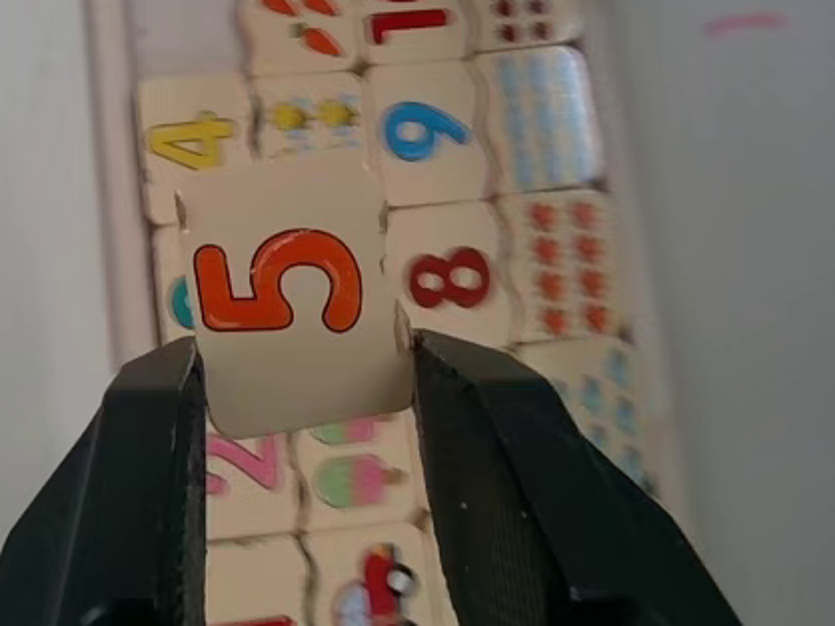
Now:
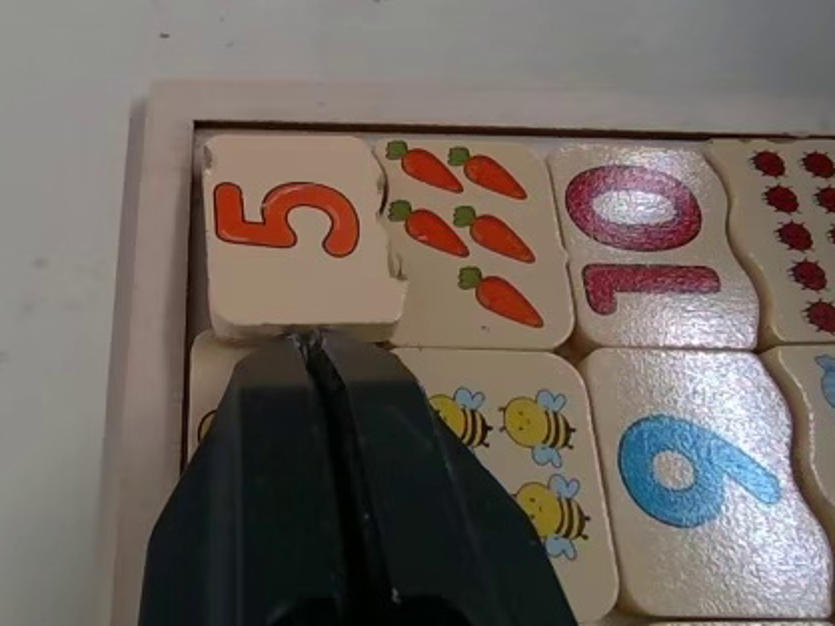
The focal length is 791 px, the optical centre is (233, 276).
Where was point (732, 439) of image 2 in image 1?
[445, 110]
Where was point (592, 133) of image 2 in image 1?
out of view
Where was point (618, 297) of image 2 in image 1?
[388, 33]
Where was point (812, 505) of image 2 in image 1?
[484, 142]
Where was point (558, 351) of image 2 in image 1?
[351, 70]
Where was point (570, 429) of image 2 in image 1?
[355, 114]
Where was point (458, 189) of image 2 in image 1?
out of view
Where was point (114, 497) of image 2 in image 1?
[107, 178]
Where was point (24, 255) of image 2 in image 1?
[27, 43]
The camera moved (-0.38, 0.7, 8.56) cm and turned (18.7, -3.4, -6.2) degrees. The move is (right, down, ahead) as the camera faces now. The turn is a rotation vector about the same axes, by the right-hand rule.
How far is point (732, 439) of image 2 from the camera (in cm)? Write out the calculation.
Match in image 1: (445, 110)
Lens distortion: small
Corrected for the turn = (445, 110) rotated by (-18.7, 3.4, 6.2) degrees = (497, 397)
Parallax in x = 497 − 732 = -235 px
Pixels from centre = 497 − 233 = 264 px
Depth = (focal length × move right − pixels from centre × move ahead) ÷ parallax = (791 × (-0.38) − 264 × 8.56) ÷ (-235) = (-300.58 − 2259.84) ÷ (-235) = -2560.42 ÷ (-235) = 10.9 cm
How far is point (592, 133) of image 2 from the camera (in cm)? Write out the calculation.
Match in image 1: out of view, so can't triangulate
Estimated depth ≈ 13.5 cm
